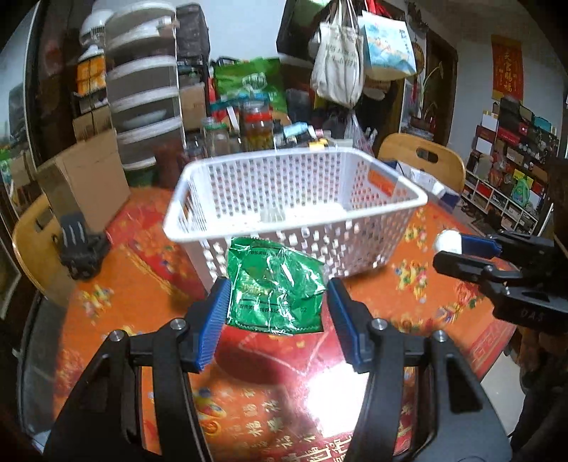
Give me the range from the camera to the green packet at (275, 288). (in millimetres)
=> Its depth is about 123mm.
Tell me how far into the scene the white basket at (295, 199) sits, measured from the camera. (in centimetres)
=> The camera is 41.6cm from the white basket at (295, 199).
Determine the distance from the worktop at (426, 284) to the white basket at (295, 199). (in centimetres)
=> Around 28.2cm, point to point.
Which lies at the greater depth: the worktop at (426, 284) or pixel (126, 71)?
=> Pixel (126, 71) is farther.
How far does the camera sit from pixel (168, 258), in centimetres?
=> Estimated at 33.4cm.
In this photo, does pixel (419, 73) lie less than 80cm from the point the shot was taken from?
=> No.
